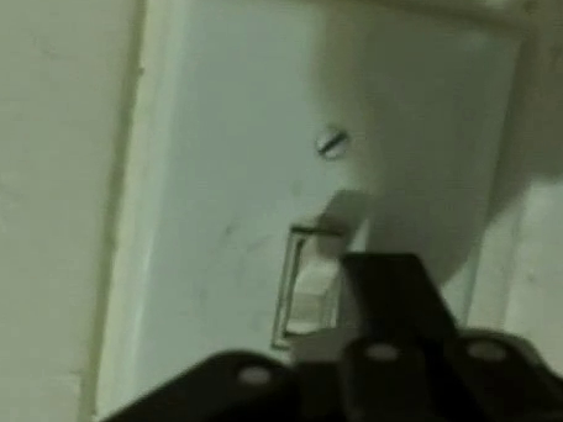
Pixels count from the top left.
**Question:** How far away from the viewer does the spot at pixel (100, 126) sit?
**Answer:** 7.0 in

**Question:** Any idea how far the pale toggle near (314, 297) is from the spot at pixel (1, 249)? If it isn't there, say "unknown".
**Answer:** 2.5 in

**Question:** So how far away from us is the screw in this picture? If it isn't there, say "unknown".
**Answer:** 7.1 in

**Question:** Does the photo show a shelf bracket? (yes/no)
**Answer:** No

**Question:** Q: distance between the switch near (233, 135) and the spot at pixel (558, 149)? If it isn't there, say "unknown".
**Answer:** 2.7 in

